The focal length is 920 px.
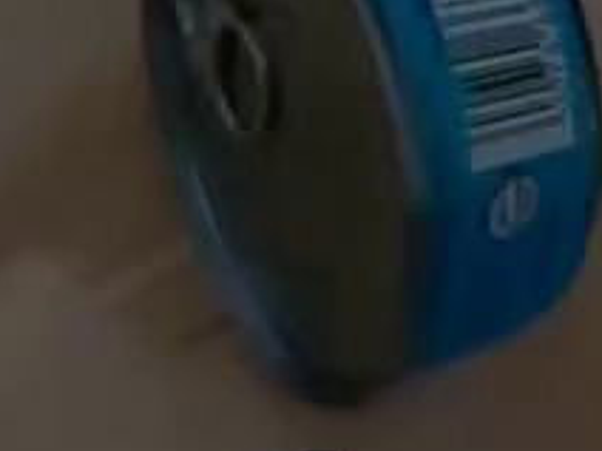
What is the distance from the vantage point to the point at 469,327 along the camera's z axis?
4.91 inches

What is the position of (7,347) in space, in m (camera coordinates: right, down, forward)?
(-0.050, 0.021, 0.164)

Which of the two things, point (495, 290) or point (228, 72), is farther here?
point (228, 72)

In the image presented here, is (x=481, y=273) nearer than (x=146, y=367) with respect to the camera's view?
Yes

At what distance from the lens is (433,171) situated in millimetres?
112

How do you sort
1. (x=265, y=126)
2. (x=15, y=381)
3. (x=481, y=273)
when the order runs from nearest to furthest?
(x=481, y=273)
(x=265, y=126)
(x=15, y=381)

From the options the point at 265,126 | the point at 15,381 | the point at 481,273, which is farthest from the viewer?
the point at 15,381

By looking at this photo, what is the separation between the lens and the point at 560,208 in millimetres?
121

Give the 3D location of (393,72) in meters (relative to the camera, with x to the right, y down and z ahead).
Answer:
(0.011, -0.018, 0.111)

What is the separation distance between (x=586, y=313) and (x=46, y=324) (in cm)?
11.0

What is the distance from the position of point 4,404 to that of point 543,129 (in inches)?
3.98

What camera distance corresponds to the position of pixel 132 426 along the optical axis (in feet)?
0.53

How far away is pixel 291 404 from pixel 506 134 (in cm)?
7.7

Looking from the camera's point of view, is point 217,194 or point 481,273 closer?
point 481,273

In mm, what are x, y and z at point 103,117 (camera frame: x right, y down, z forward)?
(-38, -20, 187)

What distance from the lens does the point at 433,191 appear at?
112 mm

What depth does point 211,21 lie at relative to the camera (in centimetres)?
14.5

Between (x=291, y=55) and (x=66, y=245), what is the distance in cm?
6.7

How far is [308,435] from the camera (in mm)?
169

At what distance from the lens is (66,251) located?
174 millimetres

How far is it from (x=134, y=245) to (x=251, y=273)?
0.090 ft

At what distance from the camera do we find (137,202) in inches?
7.13

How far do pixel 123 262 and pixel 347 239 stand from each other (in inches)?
2.37
